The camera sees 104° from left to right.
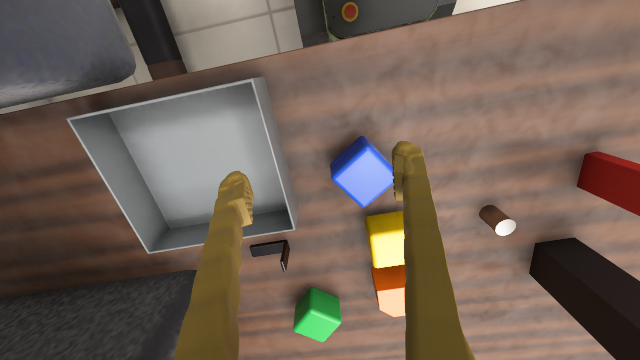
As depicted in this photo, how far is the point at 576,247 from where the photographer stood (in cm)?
36.6

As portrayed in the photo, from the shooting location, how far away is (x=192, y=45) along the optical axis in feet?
3.169

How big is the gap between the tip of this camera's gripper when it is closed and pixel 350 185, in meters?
0.125

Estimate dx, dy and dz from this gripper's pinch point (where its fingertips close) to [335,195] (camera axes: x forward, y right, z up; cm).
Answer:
(18.1, 2.2, -2.7)

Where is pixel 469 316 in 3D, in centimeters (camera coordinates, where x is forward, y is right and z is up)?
(45.8, 27.4, -25.0)

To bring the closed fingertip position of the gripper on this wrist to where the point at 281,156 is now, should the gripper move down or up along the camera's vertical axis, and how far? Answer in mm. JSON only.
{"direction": "up", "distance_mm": 24}

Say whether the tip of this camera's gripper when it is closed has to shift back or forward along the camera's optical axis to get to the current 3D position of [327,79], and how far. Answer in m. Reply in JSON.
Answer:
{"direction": "forward", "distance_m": 0.118}

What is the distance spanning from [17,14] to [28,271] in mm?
422

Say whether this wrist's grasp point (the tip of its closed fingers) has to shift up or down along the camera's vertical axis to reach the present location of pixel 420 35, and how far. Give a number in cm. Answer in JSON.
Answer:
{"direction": "up", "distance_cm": 15.3}

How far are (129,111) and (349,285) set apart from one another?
0.404 m

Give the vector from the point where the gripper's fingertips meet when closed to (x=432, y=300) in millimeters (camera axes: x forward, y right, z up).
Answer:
(-111, 28, -35)

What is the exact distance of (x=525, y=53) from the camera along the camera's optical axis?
0.280 meters

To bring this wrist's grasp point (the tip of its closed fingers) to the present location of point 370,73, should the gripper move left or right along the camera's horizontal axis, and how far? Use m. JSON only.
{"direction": "right", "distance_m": 0.058}

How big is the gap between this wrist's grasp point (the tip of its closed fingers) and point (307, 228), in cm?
22.0

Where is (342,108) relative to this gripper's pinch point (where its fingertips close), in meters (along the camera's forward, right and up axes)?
(0.132, 0.027, 0.082)

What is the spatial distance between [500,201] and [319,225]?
0.862 feet

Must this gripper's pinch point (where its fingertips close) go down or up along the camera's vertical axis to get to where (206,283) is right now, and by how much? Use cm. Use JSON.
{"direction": "down", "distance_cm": 4.0}

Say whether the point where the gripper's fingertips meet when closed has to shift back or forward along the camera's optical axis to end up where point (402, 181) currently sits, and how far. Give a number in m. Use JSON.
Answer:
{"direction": "back", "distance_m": 0.042}

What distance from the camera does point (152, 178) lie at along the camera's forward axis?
1.118ft

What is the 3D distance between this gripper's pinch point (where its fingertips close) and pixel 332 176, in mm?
119
